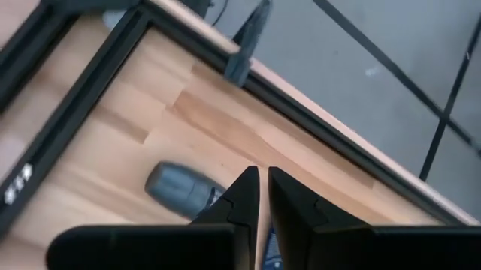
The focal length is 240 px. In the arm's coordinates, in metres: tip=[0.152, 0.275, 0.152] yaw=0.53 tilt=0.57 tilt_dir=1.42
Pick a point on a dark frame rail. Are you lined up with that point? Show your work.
Dark frame rail: pixel (68, 112)
Where the gripper would land: (195, 167)
Offset right in the picture ~ -0.113 m
Offset up in the picture ~ 0.049 m
Picture right, in the arm's axes = (cos(yaw), sin(yaw)) = (cos(0.53), sin(0.53)) = (0.863, 0.506)
Picture up, in the arm's axes = (-sin(yaw), cos(yaw)) = (-0.506, 0.863)
Move = offset right * picture right + offset up * picture up = -0.113 * (0.863, 0.506) + 0.049 * (-0.506, 0.863) = (-0.122, -0.015) m
Goal = tip + move = (0.152, 0.275) + (-0.122, -0.015) = (0.030, 0.260) m
Distance to move = sqrt((-0.122)**2 + (-0.015)**2) = 0.123 m
Lined up (within 0.02 m)? 0.123 >= 0.02, so no
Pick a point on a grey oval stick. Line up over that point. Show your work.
Grey oval stick: pixel (180, 190)
Where the gripper would land: (195, 167)
Offset right in the picture ~ -0.021 m
Offset up in the picture ~ -0.018 m
Picture right, in the arm's axes = (cos(yaw), sin(yaw)) = (cos(0.53), sin(0.53)) = (0.863, 0.506)
Picture up, in the arm's axes = (-sin(yaw), cos(yaw)) = (-0.506, 0.863)
Move = offset right * picture right + offset up * picture up = -0.021 * (0.863, 0.506) + (-0.018) * (-0.506, 0.863) = (-0.009, -0.026) m
Goal = tip + move = (0.152, 0.275) + (-0.009, -0.026) = (0.143, 0.249) m
Distance to move = sqrt((-0.009)**2 + (-0.026)**2) = 0.028 m
Lined up before the move (within 0.02 m)? 0.028 >= 0.02, so no
